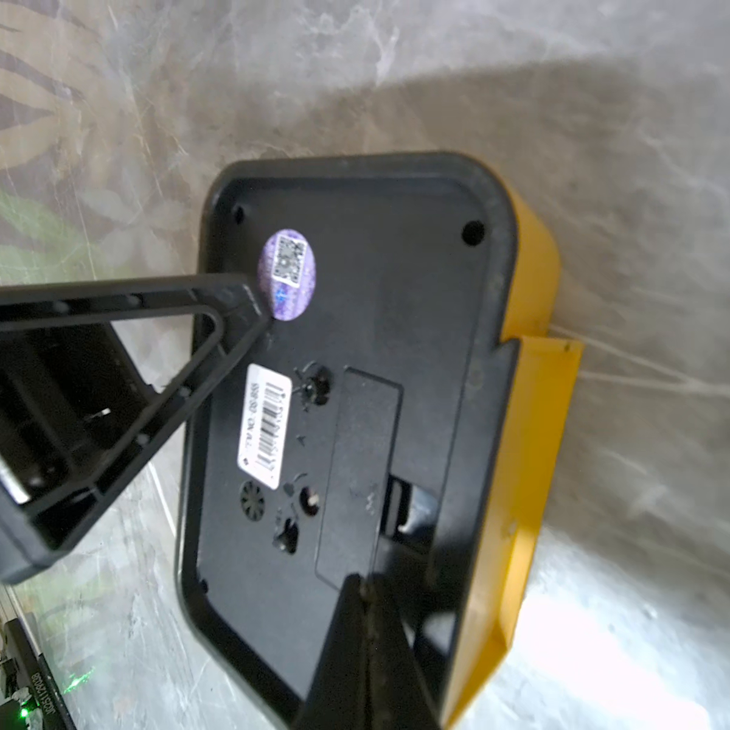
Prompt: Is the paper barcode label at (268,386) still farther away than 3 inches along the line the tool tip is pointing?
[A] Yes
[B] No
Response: B

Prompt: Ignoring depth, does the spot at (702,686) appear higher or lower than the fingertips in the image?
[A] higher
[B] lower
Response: B

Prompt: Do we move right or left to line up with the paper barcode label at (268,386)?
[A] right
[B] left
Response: B

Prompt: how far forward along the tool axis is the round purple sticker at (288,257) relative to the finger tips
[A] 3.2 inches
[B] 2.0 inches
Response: B

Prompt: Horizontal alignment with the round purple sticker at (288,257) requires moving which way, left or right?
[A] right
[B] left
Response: B

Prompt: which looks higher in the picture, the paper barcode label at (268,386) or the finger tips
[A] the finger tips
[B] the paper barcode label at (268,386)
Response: B

